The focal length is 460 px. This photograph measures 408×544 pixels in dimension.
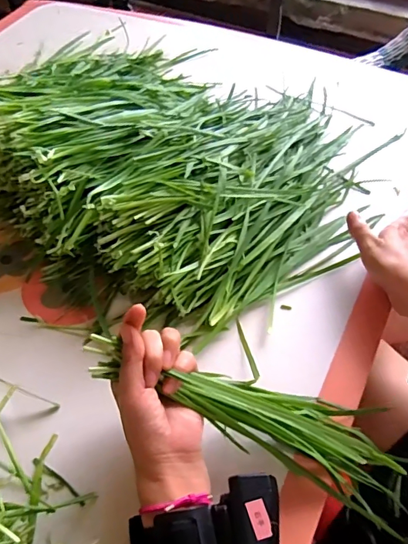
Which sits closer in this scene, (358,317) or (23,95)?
(358,317)

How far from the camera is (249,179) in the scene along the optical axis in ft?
1.701

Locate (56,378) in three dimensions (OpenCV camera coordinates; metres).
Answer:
(-0.138, 0.100, 0.416)

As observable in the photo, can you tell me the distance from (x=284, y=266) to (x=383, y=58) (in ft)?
2.370

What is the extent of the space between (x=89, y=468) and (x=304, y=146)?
1.482ft

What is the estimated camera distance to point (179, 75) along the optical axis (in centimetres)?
75.1

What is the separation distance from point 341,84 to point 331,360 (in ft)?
1.570

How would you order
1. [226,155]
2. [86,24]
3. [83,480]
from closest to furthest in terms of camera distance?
[83,480] → [226,155] → [86,24]

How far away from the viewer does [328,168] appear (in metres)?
0.606

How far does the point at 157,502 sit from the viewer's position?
31.2cm

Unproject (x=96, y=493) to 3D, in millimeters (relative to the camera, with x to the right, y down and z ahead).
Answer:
(-87, 180, 356)

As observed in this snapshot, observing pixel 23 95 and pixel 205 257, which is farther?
pixel 23 95

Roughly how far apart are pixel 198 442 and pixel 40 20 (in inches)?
33.38

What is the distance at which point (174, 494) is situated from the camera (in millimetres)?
313

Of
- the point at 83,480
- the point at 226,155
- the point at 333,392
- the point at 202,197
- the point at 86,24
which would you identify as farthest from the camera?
the point at 86,24

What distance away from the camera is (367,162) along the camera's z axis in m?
0.622

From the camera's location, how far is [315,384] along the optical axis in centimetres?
42.8

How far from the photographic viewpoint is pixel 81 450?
379 mm

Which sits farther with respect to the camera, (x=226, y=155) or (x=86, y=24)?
(x=86, y=24)

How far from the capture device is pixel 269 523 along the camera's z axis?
303 mm

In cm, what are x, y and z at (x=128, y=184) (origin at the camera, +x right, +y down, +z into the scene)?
(-7.6, -8.7, 46.3)

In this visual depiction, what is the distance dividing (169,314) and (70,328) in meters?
0.101

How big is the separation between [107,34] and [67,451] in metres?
0.734
